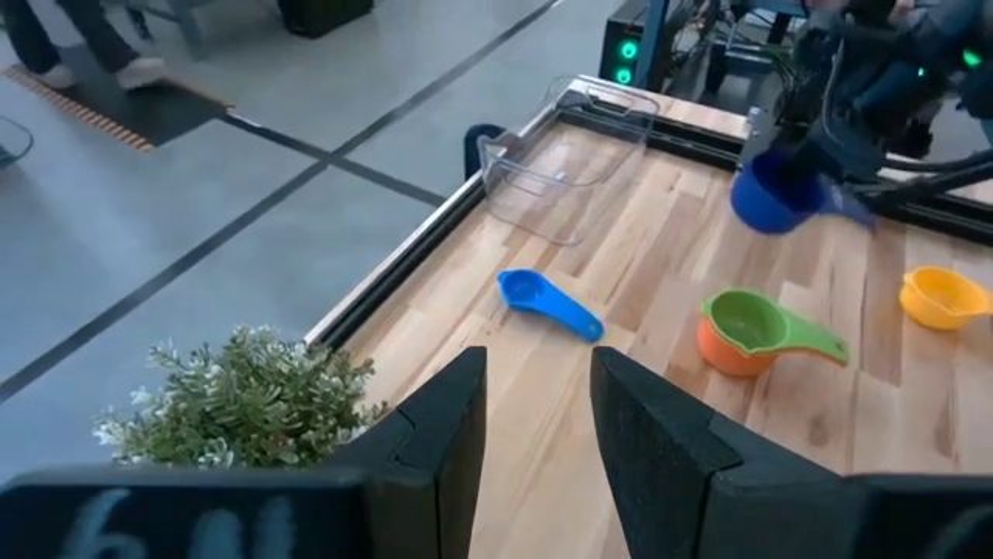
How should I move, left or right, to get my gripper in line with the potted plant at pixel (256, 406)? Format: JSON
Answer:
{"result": "left"}
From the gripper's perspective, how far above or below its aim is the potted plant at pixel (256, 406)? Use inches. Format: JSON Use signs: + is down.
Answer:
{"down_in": 3.7}
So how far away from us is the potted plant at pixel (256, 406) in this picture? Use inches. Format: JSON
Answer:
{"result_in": 10.2}
